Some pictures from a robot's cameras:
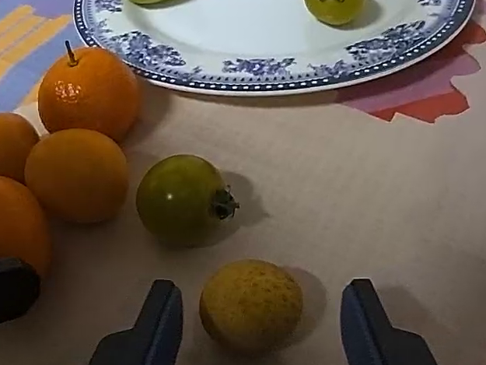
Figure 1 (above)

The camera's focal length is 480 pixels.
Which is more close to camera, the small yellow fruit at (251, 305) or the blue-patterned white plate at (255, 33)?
The small yellow fruit.

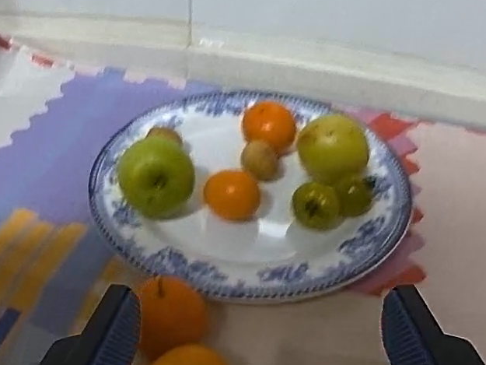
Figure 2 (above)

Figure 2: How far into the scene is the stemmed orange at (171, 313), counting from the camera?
Approximately 20.6 cm.

